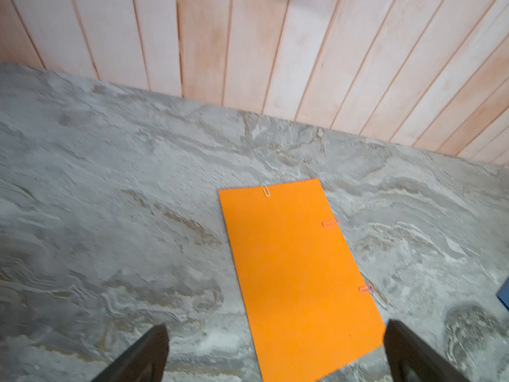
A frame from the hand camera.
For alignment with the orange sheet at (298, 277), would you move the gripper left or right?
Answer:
Right.
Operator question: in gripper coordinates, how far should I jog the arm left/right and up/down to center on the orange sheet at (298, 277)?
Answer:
24 millimeters to the right, 95 millimeters down.
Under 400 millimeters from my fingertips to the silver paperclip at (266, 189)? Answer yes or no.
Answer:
Yes.
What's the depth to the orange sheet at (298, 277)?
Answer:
Around 254 millimeters.
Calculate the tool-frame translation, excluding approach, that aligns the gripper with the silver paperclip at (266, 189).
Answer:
14 millimeters to the left, 35 millimeters down.
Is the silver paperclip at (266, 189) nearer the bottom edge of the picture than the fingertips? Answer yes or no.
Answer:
No.
